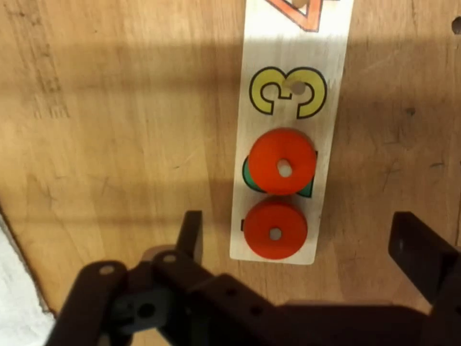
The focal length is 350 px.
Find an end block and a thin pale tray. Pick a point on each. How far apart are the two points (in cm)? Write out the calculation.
End block: at (275, 248), depth ≈ 20.6 cm
Thin pale tray: at (268, 53), depth ≈ 19.4 cm
Gap in the image plane ≈ 11.0 cm
Depth gap = 20.6 − 19.4 = 1.2 cm
Distance = √(gap in the image plane² + depth gap²) = √(11.0² + 1.2²) = 11.1 cm
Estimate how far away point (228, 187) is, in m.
0.218
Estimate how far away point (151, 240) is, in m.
0.232
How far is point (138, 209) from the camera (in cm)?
22.6
